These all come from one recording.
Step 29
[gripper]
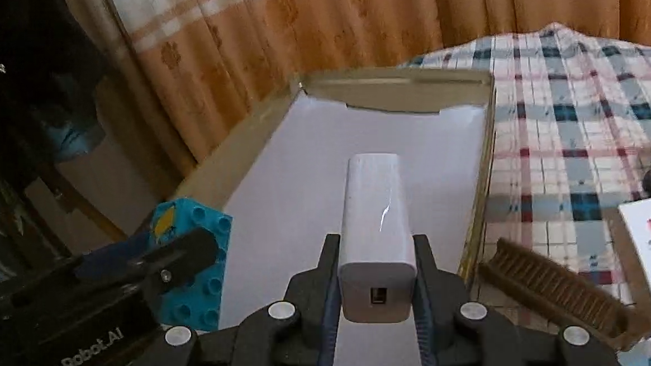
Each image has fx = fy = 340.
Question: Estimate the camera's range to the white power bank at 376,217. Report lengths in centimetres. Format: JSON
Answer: {"answer_cm": 10.3}

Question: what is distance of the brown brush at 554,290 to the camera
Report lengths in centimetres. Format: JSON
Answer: {"answer_cm": 14.5}

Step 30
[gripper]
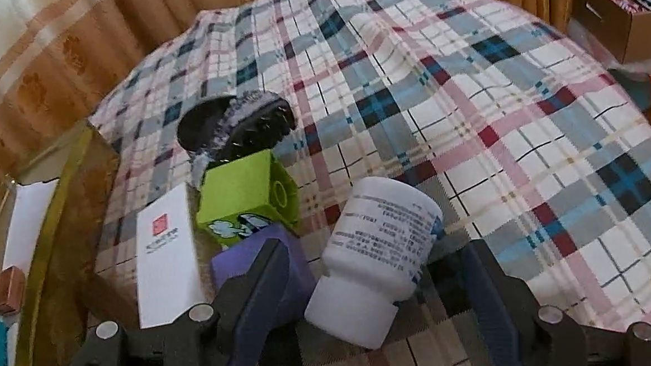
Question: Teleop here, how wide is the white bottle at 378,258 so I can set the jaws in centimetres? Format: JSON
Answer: {"answer_cm": 3.3}

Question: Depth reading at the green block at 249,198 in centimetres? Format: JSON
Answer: {"answer_cm": 13.8}

